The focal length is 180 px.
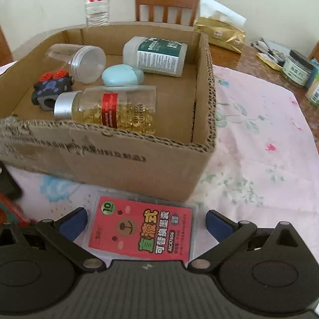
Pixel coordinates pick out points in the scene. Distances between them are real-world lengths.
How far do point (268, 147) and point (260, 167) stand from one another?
4.0 centimetres

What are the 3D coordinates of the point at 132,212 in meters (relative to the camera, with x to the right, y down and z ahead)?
(-0.021, 0.041, 0.138)

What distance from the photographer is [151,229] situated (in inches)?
5.26

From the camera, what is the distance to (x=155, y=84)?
0.227 metres

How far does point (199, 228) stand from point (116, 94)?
130 mm

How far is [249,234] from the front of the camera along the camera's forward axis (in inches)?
2.96

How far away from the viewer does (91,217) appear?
14.1 cm

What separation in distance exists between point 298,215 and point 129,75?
0.249 m

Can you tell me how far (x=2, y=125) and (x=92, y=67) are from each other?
149mm

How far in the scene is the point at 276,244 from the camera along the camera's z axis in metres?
0.063

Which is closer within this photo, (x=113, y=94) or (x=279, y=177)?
(x=113, y=94)

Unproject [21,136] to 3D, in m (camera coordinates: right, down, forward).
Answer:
(-0.099, -0.018, 0.104)

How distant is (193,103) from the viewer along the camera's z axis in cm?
20.7

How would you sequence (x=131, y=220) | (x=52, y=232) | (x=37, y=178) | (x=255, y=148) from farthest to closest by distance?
(x=255, y=148) > (x=37, y=178) > (x=131, y=220) > (x=52, y=232)

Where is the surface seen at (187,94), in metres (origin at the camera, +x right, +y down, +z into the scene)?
(0.036, -0.081, 0.218)

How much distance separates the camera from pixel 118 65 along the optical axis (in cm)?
20.9

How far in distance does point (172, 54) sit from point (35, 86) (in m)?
0.176

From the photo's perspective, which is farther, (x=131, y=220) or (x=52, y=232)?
(x=131, y=220)

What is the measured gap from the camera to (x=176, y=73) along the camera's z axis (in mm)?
226

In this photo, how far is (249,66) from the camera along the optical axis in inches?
13.22

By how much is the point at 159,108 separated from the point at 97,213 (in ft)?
0.422

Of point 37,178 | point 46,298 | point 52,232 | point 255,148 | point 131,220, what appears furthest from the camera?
point 255,148

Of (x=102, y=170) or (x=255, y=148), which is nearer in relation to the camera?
(x=102, y=170)
